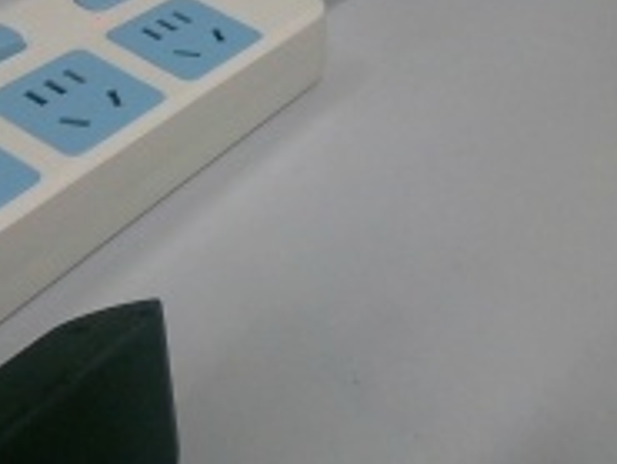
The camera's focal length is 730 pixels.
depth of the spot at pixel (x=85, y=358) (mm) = 78
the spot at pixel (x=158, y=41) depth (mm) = 235
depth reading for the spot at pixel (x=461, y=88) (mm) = 279
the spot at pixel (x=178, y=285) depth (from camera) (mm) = 211
